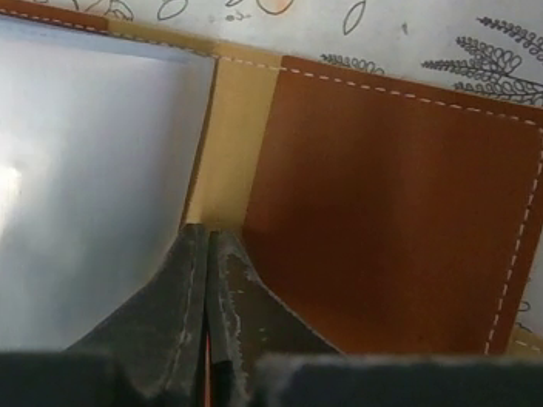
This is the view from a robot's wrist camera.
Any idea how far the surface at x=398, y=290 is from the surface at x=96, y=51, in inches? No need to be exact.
3 inches or so.
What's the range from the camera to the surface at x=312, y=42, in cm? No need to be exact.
Maybe 14 centimetres.
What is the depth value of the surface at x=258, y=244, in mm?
150 millimetres, roughly.
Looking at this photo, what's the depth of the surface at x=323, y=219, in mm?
Looks like 145 millimetres.
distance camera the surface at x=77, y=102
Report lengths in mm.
The camera is 132 millimetres from the surface at x=77, y=102.
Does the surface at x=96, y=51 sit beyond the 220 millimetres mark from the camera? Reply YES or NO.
NO
